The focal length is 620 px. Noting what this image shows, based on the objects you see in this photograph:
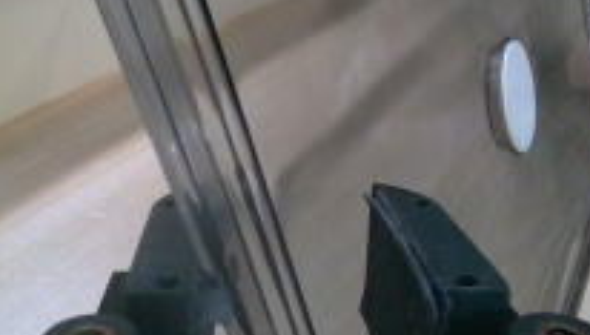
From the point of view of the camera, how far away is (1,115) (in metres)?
0.184

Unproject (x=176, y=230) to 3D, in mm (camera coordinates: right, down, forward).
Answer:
(-18, 10, 94)

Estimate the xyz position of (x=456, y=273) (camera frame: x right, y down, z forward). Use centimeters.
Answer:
(2.0, 1.3, 7.8)

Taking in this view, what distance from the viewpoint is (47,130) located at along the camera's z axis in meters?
0.201

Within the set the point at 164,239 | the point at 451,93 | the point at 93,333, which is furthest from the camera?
the point at 451,93

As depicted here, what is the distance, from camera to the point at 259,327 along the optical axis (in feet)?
0.267

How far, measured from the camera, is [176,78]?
8.1 cm

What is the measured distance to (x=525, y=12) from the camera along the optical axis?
0.282 meters

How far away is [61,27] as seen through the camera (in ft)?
0.573

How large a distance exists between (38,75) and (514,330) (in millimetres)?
158

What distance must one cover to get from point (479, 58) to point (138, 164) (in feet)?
0.435

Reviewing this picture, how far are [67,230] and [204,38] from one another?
12.1 centimetres

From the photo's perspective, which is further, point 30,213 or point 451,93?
point 451,93

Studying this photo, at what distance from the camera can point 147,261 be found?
0.270 ft

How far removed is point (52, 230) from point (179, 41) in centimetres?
12.0

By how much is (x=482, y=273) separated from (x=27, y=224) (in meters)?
0.142

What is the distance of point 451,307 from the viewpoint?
2.92 inches

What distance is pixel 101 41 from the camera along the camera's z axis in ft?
0.651

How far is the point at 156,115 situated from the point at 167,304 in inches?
1.02

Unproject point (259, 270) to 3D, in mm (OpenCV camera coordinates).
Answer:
(-5, 13, 80)

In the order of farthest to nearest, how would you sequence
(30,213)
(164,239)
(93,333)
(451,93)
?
(451,93)
(30,213)
(164,239)
(93,333)

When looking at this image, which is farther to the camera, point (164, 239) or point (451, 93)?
point (451, 93)
